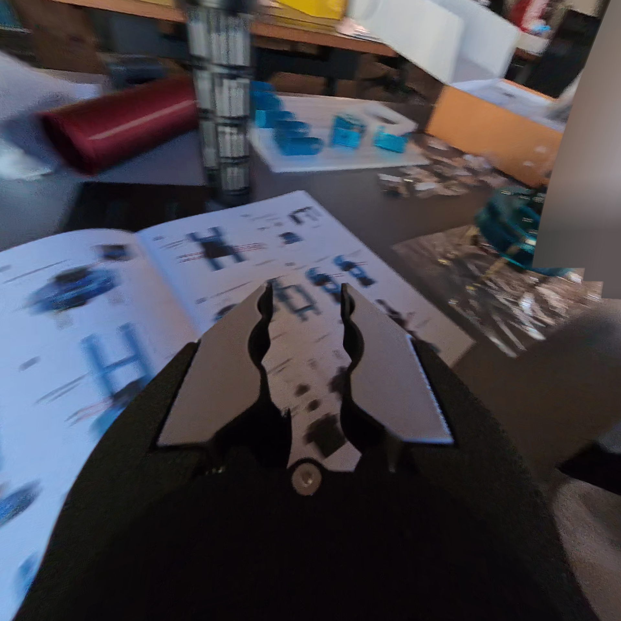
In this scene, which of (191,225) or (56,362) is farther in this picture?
(191,225)

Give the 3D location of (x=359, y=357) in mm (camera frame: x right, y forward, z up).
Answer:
(17, 90, -16)

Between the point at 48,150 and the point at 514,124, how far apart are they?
2.336ft

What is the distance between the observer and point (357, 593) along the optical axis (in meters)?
0.039

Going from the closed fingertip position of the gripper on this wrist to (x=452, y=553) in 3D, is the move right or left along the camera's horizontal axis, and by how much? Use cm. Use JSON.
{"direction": "right", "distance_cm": 2.3}

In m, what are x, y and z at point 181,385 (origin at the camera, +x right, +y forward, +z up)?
(-0.038, 0.076, -0.022)

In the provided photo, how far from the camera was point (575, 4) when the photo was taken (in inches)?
174.54

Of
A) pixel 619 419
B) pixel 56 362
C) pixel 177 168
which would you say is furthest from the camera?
pixel 177 168

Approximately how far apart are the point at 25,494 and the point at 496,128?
0.765 m

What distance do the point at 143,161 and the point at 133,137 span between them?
30 millimetres

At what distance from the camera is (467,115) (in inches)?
20.57

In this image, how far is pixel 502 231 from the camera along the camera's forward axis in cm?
26.6

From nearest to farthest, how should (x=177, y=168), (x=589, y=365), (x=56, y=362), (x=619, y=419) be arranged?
(x=56, y=362) < (x=619, y=419) < (x=589, y=365) < (x=177, y=168)

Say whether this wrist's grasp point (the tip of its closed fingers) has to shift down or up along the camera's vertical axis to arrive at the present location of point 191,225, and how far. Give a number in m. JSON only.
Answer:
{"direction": "up", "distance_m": 0.077}

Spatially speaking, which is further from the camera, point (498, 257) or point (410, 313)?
point (498, 257)

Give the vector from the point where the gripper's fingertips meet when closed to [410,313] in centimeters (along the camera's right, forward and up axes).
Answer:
(10.3, 11.5, -1.7)

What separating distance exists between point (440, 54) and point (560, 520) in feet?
2.408

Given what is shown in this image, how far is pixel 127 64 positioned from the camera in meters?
0.359

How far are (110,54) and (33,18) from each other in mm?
2199

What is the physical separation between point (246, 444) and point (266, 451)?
0.113 metres

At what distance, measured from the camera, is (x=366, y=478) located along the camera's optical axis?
0.052 metres

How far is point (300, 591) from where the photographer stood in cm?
3.9

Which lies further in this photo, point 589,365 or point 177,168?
point 177,168

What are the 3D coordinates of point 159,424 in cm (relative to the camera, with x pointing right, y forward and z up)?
(-3.8, 6.5, -2.9)

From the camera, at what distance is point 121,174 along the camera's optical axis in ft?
1.016

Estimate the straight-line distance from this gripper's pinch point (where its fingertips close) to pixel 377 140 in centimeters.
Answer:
46.0

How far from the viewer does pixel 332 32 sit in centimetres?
102.5
